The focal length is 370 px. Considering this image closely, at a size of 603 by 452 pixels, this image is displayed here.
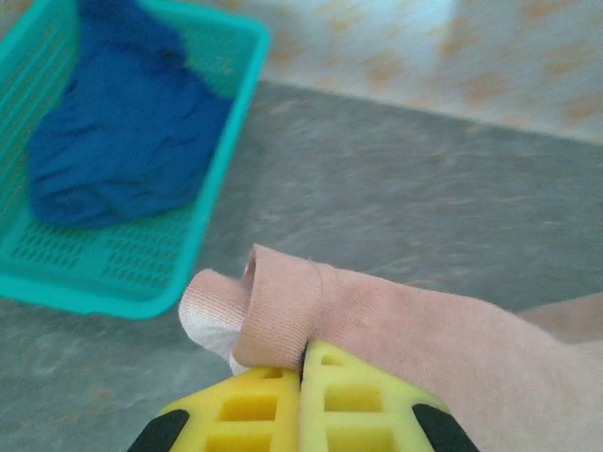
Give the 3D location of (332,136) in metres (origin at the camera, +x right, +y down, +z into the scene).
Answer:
(0.047, -0.122, 0.496)

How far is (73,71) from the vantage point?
17.66 inches

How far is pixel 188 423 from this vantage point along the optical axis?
6.2 centimetres

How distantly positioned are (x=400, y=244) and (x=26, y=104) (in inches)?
17.43

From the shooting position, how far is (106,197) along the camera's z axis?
376 mm

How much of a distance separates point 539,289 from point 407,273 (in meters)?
0.157

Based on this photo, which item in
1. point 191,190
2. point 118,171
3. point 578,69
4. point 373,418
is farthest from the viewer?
point 578,69

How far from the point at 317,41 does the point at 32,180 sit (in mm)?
374

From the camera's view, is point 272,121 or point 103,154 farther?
point 272,121

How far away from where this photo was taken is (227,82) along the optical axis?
48.3 centimetres

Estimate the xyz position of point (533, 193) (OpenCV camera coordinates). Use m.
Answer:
(0.312, -0.044, 0.483)

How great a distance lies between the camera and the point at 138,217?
15.51 inches

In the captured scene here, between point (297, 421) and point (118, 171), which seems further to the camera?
point (118, 171)

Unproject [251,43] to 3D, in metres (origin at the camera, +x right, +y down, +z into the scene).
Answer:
(-0.053, -0.213, 0.428)

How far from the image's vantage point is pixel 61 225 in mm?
381

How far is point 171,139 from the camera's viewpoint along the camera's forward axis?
0.437 meters

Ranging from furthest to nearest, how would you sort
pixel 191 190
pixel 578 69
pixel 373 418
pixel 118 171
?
pixel 578 69 → pixel 191 190 → pixel 118 171 → pixel 373 418

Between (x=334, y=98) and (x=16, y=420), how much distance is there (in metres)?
0.508

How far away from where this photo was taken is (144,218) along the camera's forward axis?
418 millimetres

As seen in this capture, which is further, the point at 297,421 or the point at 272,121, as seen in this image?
the point at 272,121

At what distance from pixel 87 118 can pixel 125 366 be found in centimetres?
26.8

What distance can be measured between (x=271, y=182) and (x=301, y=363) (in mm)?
385

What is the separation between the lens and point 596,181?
1.644ft
